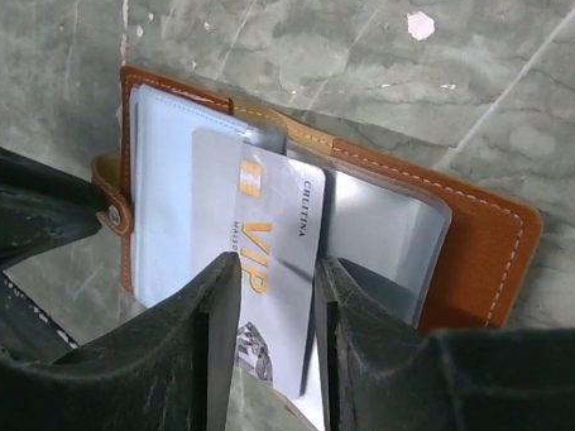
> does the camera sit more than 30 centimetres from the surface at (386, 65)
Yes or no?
no
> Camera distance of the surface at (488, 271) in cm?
12.7 centimetres
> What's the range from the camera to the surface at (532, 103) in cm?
11.3 centimetres
